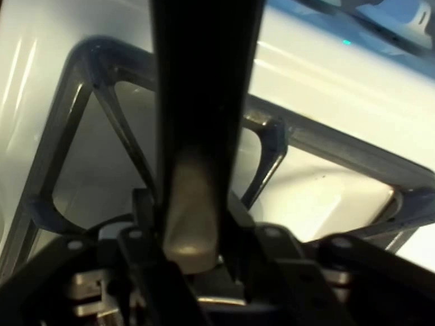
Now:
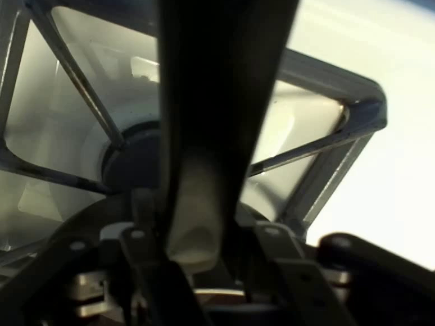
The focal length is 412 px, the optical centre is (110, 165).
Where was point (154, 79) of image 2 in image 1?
hidden
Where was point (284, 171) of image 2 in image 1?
hidden
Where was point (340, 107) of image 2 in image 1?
[390, 191]
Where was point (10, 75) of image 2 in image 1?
[66, 140]
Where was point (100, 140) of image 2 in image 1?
hidden
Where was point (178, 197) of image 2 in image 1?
moved
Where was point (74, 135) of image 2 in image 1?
[119, 197]
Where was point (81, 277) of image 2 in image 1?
on the gripper
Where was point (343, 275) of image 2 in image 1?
on the gripper
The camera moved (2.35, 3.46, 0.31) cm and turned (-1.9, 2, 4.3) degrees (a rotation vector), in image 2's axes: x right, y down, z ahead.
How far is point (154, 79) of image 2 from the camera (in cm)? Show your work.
Same point in image 1: hidden, so can't triangulate
Estimated depth ≈ 27.5 cm
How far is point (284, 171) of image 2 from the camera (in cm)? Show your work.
Same point in image 1: hidden, so can't triangulate
Estimated depth ≈ 31.8 cm
